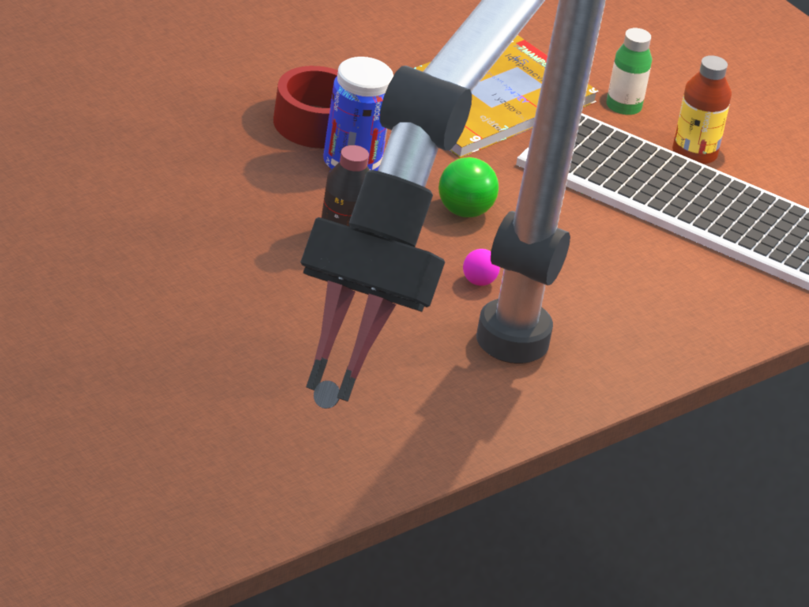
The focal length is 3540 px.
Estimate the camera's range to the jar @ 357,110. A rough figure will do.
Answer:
3.9 metres
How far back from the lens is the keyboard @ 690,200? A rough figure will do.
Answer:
4.0 metres
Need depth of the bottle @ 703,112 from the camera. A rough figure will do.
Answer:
4.0 metres
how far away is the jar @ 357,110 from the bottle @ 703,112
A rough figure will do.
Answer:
0.4 metres
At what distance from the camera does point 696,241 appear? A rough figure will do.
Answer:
4.0 metres
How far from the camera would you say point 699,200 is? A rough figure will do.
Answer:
4.0 metres
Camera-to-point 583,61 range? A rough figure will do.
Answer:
3.5 metres
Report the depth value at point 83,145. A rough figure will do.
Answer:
3.9 metres
